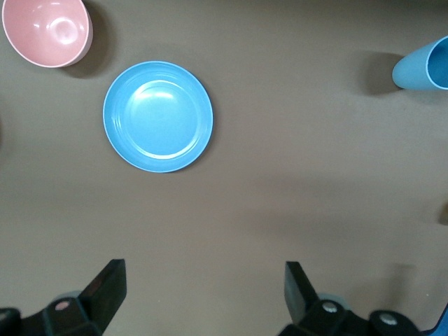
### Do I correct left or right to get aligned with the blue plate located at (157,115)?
The blue plate located at (157,115)? left.

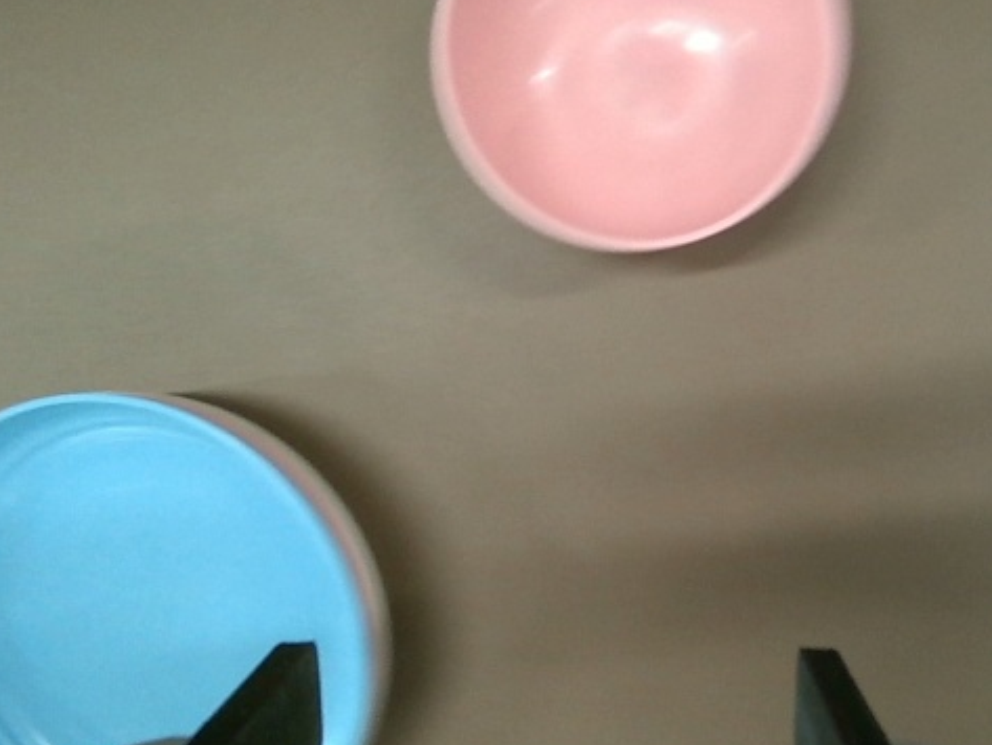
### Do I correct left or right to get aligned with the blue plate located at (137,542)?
The blue plate located at (137,542)? left.

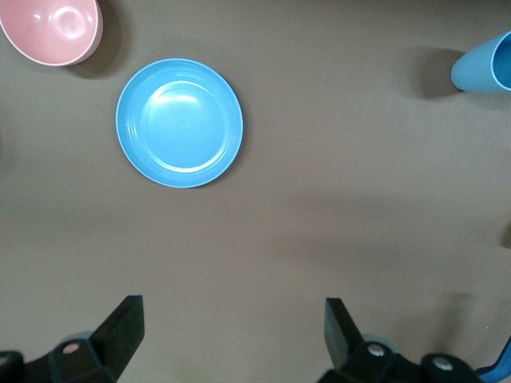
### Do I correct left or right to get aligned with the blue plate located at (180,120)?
The blue plate located at (180,120)? left.

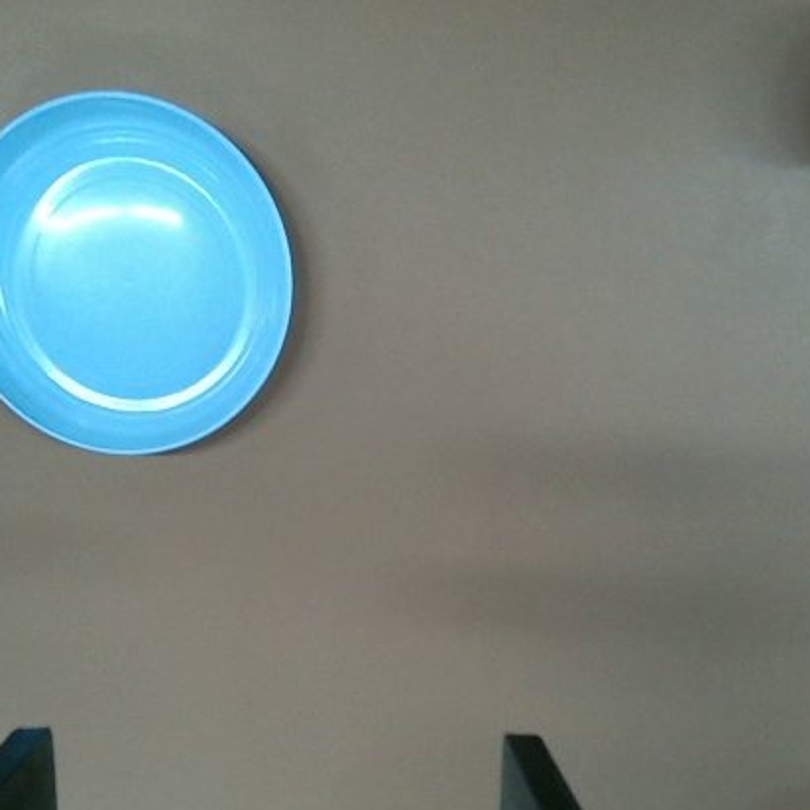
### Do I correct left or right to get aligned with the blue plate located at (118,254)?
The blue plate located at (118,254)? left.

